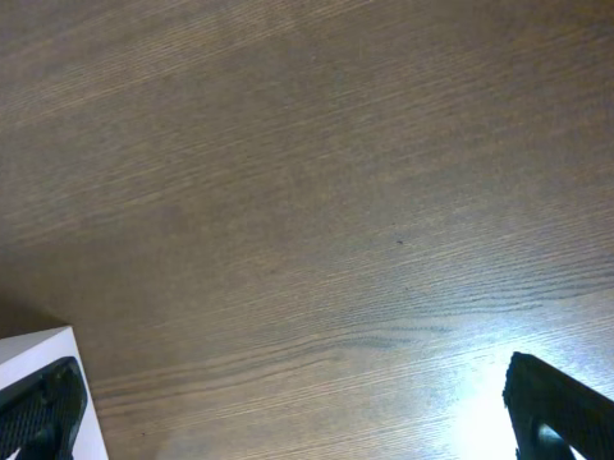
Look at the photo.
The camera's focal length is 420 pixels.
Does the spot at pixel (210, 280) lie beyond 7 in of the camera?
Yes.
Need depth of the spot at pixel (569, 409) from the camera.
3.0 in.
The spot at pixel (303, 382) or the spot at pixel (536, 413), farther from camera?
The spot at pixel (303, 382).
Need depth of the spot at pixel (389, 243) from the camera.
13.7 in.
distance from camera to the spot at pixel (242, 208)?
13.7 in.
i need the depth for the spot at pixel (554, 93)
13.2 in.
